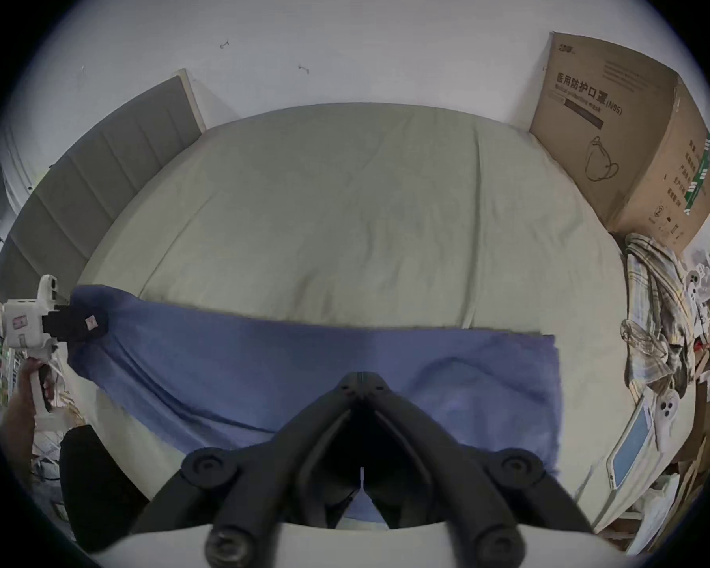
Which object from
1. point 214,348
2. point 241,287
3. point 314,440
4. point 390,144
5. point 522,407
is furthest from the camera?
point 390,144

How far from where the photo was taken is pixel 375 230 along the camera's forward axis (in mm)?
293

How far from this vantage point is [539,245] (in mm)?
266

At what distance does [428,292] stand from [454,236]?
99mm

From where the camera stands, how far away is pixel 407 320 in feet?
0.736

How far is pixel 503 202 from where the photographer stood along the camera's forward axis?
31.8cm

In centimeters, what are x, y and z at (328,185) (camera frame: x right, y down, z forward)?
(-4.6, -16.6, 35.7)

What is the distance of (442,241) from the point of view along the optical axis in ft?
0.905

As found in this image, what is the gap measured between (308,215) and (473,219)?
24.8cm

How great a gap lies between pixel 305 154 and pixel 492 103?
76.6 centimetres

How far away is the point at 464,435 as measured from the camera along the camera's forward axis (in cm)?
15.4

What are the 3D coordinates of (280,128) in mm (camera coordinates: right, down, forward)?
(-236, -483, 565)

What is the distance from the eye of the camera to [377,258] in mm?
268

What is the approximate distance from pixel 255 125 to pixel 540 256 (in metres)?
0.923

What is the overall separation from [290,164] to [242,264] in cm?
26.1

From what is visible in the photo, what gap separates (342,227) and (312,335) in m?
0.154

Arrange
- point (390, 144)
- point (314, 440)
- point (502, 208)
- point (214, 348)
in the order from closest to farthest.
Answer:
point (314, 440), point (214, 348), point (502, 208), point (390, 144)

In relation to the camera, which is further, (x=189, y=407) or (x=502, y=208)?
(x=502, y=208)

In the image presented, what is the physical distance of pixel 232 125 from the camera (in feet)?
2.334

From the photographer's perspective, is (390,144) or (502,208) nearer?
(502,208)

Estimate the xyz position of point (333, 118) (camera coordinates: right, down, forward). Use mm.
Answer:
(-69, -507, 567)

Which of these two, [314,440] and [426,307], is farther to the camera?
[426,307]

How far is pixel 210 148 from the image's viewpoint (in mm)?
577
